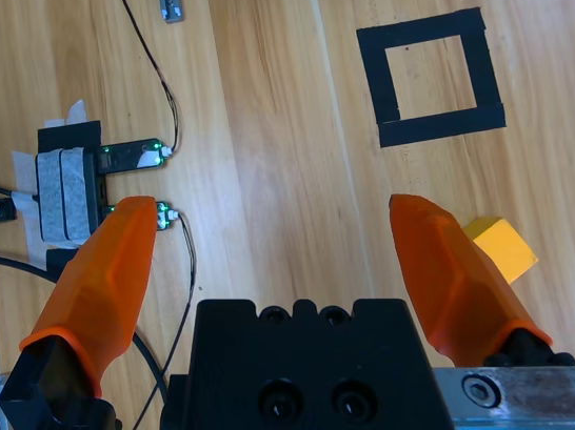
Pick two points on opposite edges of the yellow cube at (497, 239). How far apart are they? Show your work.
Real span ≈ 4.8 cm
Edges: (479, 219), (525, 271)
Span in pixels = √((525 − 479)² + (271 − 219)²) = 69 px
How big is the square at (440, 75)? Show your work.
Real span ≈ 10.0 cm
Edges: (371, 89), (492, 66)
Span in pixels = √((492 − 371)² + (89 − 66)²) = 123 px
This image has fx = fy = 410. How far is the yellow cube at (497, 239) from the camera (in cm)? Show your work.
Depth = focal length × real span ÷ span in pixels = 410 × 4.8 ÷ 69 = 28.5 cm
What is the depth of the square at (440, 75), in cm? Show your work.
Depth = focal length × real span ÷ span in pixels = 410 × 10.0 ÷ 123 = 33.3 cm
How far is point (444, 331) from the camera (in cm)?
10.8
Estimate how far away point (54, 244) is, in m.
0.344
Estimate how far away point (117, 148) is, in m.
0.337
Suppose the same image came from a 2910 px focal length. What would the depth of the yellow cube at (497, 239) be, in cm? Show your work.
Depth = focal length × real span ÷ span in pixels = 2910 × 4.8 ÷ 69 = 202.4 cm
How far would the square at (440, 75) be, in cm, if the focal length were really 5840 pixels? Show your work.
Depth = focal length × real span ÷ span in pixels = 5840 × 10.0 ÷ 123 = 474.8 cm
